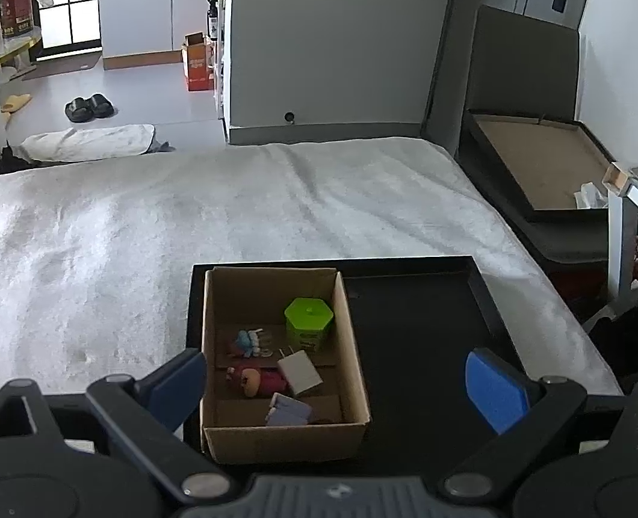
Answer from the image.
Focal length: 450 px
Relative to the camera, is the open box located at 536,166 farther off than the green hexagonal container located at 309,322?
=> Yes
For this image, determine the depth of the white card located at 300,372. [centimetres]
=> 47.5 centimetres
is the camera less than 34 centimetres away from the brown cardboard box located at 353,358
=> No
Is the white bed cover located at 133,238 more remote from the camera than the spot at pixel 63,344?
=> Yes
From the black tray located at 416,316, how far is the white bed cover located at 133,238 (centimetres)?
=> 44.1 centimetres
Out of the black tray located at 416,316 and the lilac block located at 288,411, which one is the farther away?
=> The black tray
